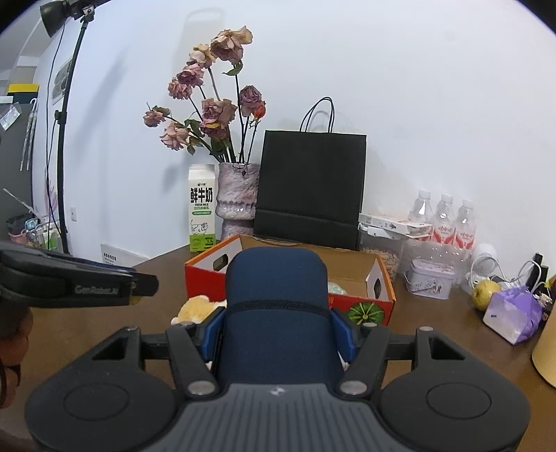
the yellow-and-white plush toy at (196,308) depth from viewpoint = 32.3 cm
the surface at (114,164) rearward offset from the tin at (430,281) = 48.7 cm
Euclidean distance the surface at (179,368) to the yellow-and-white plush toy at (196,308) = 27.4 cm
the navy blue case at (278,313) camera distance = 12.1 cm
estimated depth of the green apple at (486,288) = 41.0 cm
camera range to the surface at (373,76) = 53.8 cm
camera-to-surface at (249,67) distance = 65.1 cm
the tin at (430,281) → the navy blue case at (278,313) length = 49.7 cm
